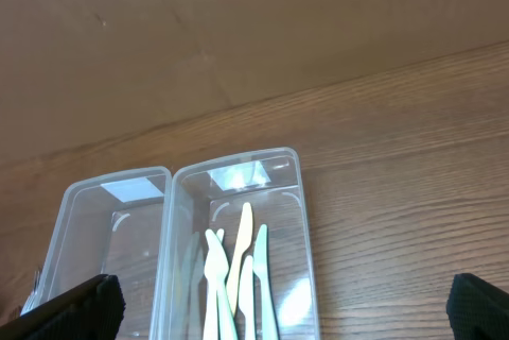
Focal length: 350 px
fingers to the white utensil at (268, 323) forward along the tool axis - 251 mm
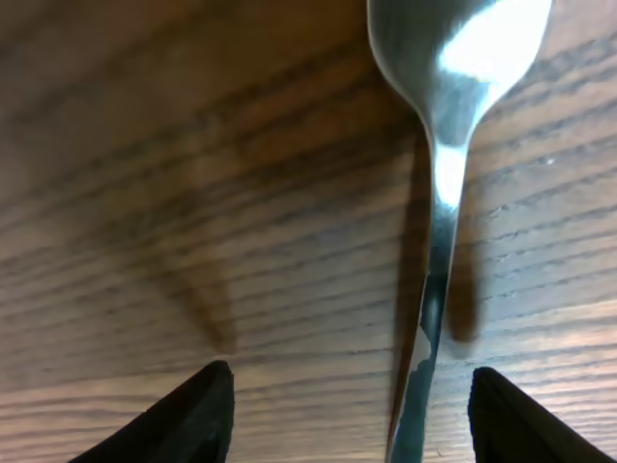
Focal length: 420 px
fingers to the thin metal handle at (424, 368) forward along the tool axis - 6 mm
